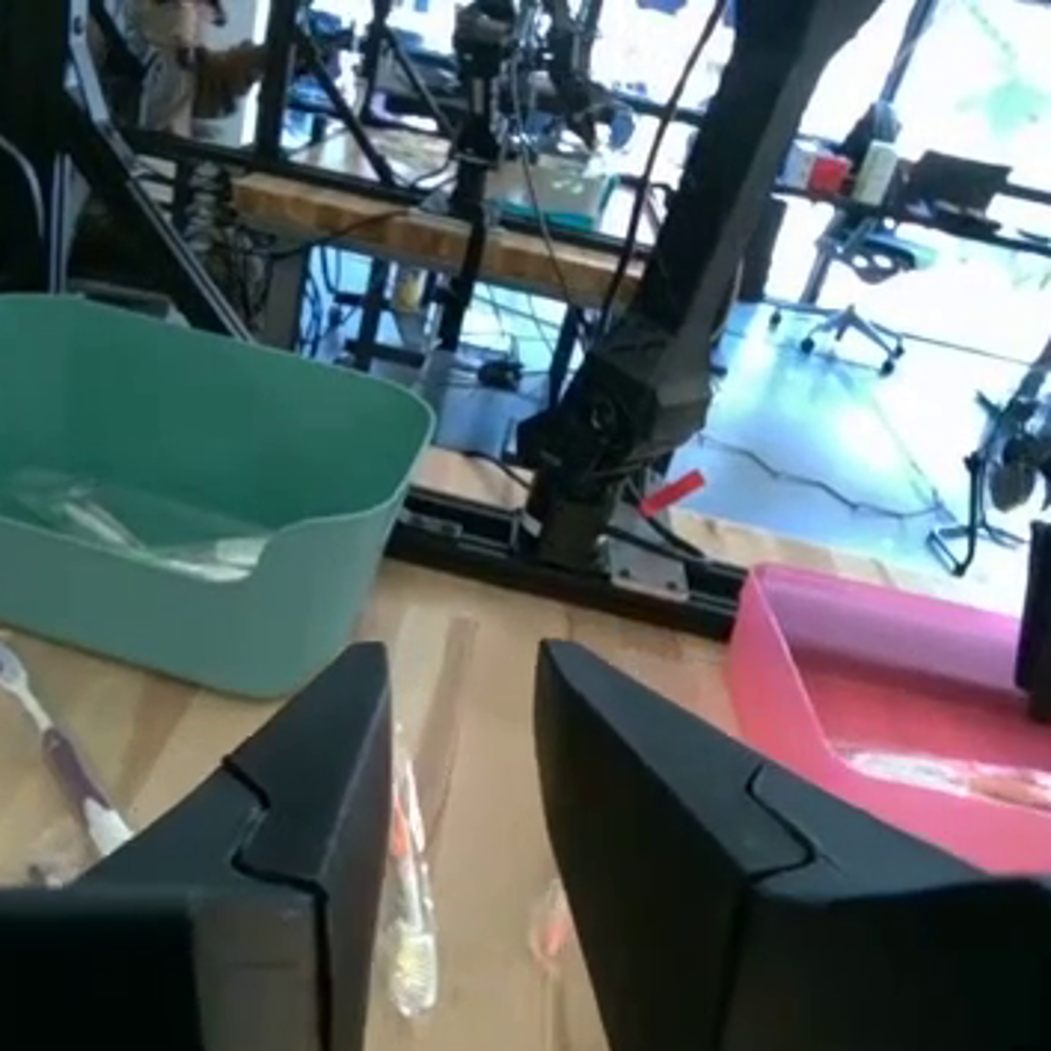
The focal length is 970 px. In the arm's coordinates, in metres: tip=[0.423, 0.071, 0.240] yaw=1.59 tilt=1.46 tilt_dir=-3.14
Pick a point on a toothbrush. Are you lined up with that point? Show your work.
Toothbrush: pixel (93, 814)
Where the gripper would land if lowered vertically: below the picture
Gap right in the picture ≈ -0.099 m
Gap up in the picture ≈ 0.209 m
Picture right, in the arm's axes = (cos(yaw), sin(yaw)) = (cos(1.59), sin(1.59)) = (-0.019, 1.000)
Picture up, in the arm's axes = (-sin(yaw), cos(yaw)) = (-1.000, -0.019)
Move = gap right × picture right + gap up × picture up = -0.099 × (-0.019, 1.000) + 0.209 × (-1.000, -0.019) = (-0.207, -0.103) m
New position = tip + move = (0.423, 0.071) + (-0.207, -0.103) = (0.216, -0.032) m
Length of the move = √((-0.207)² + (-0.103)²) = 0.231 m
Lined up (within 0.02 m)? 0.231 ≥ 0.02, so no
